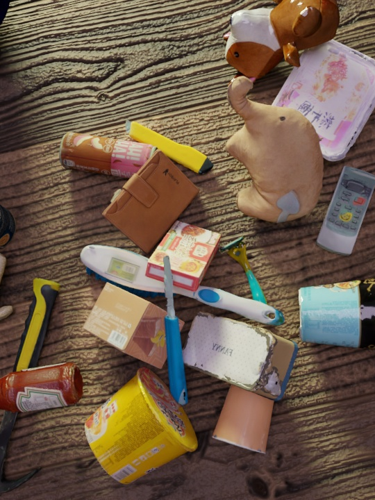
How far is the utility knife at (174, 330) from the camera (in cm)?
88.3
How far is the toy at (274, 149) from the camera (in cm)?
93.0
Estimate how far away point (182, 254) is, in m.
0.913
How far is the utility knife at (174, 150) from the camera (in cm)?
101.8
